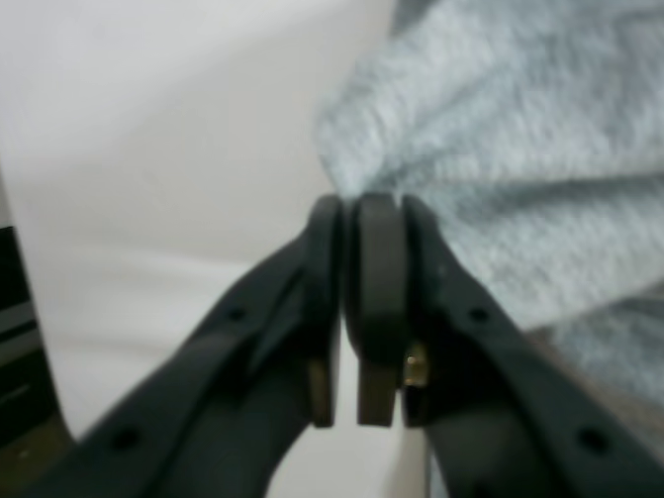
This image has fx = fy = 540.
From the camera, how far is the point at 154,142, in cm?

27.5 centimetres.

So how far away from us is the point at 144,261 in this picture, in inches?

11.8 inches.

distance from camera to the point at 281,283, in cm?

9.3 centimetres.

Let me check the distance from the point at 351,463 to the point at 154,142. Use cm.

18.8 centimetres.

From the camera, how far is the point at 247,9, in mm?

234 millimetres.

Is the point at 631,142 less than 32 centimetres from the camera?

Yep.

